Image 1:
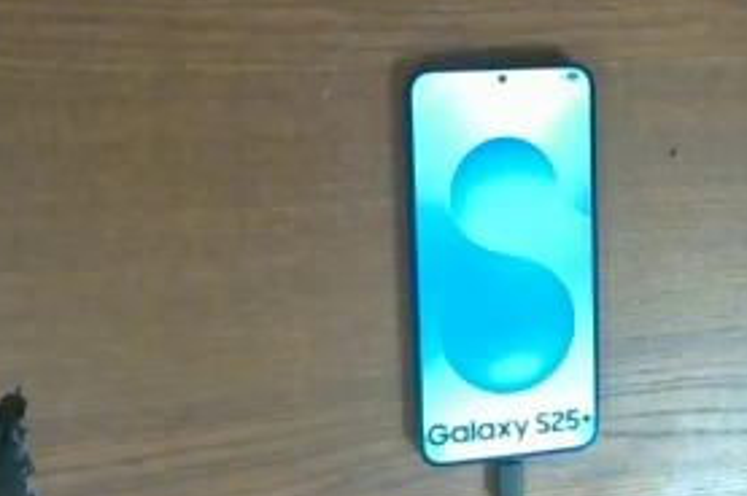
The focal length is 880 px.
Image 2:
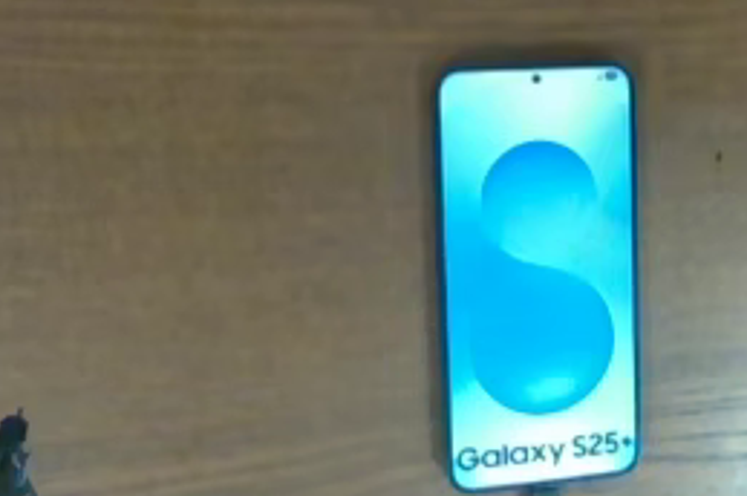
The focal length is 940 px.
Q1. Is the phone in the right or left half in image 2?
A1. right

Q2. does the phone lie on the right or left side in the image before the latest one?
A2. right

